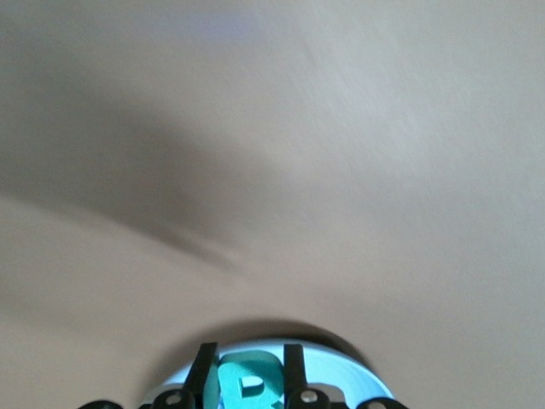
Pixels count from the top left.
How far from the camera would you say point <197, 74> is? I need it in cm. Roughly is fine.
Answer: Approximately 21 cm.
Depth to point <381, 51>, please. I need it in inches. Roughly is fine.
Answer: 8 in or so.
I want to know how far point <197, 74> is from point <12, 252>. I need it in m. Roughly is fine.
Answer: Just about 0.16 m.
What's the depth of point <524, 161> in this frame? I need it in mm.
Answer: Its depth is about 242 mm.
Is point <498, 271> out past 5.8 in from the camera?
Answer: yes
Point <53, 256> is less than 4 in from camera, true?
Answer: no
